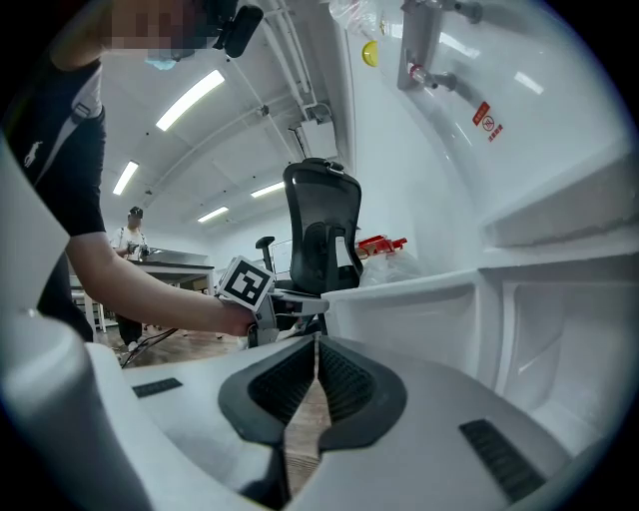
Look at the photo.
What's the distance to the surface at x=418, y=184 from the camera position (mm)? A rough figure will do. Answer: I'd say 675 mm.
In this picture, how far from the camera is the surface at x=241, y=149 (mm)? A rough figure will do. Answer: I'd estimate 2559 mm.
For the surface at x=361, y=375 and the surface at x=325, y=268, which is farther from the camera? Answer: I think the surface at x=325, y=268.
